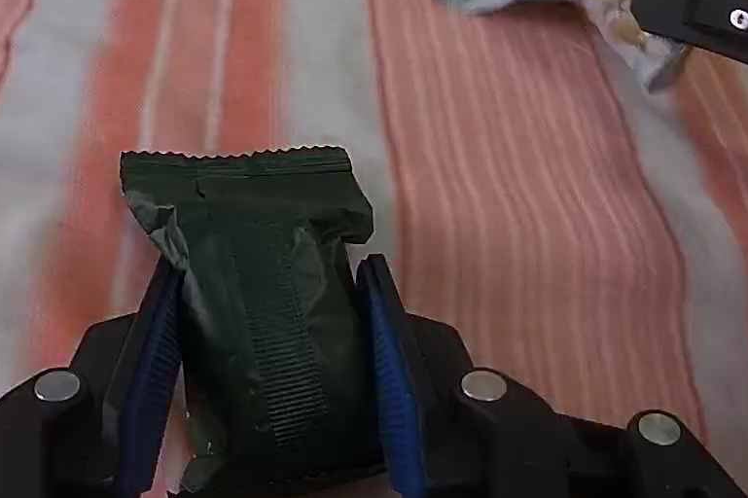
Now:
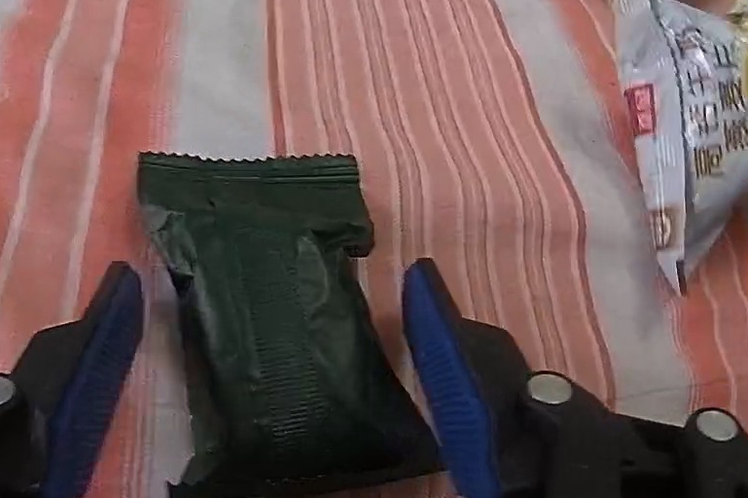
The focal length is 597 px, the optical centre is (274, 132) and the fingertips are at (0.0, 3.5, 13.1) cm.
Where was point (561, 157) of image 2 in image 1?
[664, 212]
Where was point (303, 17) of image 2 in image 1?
[411, 54]
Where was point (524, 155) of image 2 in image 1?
[633, 211]
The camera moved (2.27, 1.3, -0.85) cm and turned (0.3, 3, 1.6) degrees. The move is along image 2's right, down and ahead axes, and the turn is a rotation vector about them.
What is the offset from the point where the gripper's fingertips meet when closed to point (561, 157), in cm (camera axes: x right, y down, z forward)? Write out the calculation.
Same point in image 1: (664, 212)
Lens distortion: too large to triangulate
Depth by eye ~ 16.6 cm
Right of the camera ~ 8.7 cm
Down from the camera ~ 0.7 cm
From the fingertips = (right, down, depth) - fingertips = (8.7, 0.7, 16.6) - (0.0, 3.5, 13.1) = (8.7, -2.8, 3.5) cm
Between the fingers? no
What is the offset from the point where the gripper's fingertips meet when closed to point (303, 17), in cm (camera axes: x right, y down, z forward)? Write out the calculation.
Same point in image 1: (411, 54)
Lens distortion: small
With the camera's turn undone = (411, 54) rotated by (-0.3, -3, -1.6) degrees = (376, 55)
Disparity in x = 376 - 303 = 73 px
Pixels from centre = 376 - 274 = 102 px
Depth = (focal length * move right - pixels from centre * move ahead) / disparity = (597 * 2.27 - 102 * (-0.85)) / 73 = (1355.19 - (-86.7)) / 73 = 1441.89 / 73 = 19.8 cm
Right of the camera = (x - centre x) * depth / focal length = (303 - 274) * 19.8 / 597 = 1.0 cm
Down from the camera = (y - centre y) * depth / focal length = (17 - 132) * 19.8 / 597 = -3.8 cm
From the fingertips = (right, down, depth) - fingertips = (1.0, -3.8, 19.8) - (0.0, 3.5, 13.1) = (1.0, -7.3, 6.7) cm
Between the fingers? no
